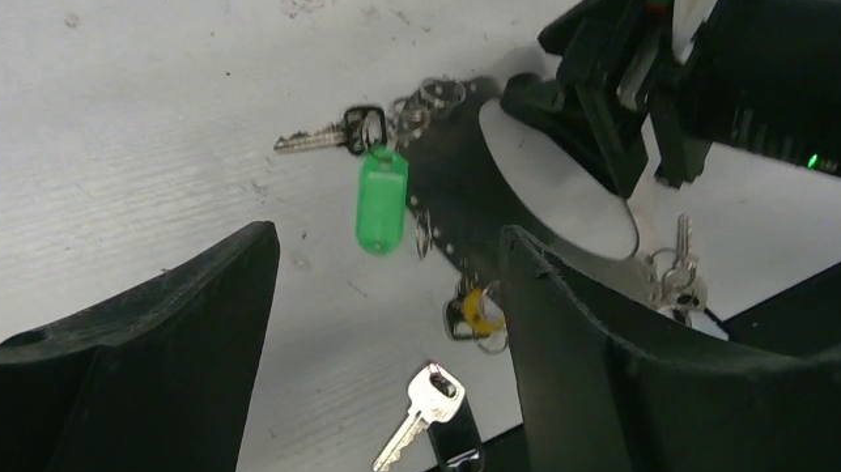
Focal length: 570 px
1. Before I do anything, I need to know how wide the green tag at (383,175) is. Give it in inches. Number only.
0.8
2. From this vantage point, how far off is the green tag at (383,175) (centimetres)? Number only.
26.6
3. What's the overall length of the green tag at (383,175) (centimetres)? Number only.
5.1
